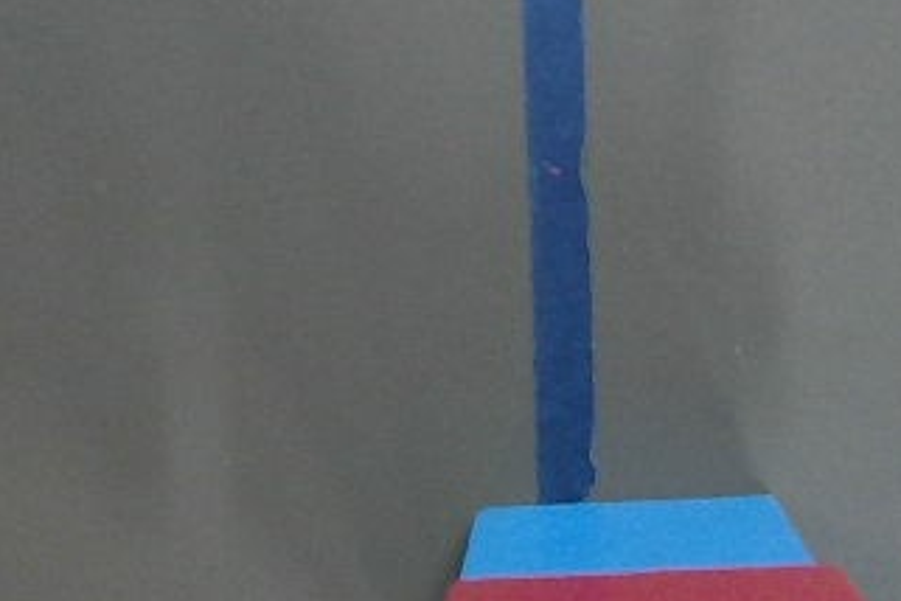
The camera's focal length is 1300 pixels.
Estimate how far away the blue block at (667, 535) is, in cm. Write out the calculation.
Real span ≈ 5.0 cm
Edge pixels: (468, 545), (796, 530)
Span in pixels = √((796 - 468)² + (545 - 530)²) = 328 px
Depth = focal length · real span / span in pixels = 1300 · 5.0 / 328 = 19.8 cm
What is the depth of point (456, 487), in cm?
21.8
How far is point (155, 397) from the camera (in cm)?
21.7
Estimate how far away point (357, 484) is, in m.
0.218
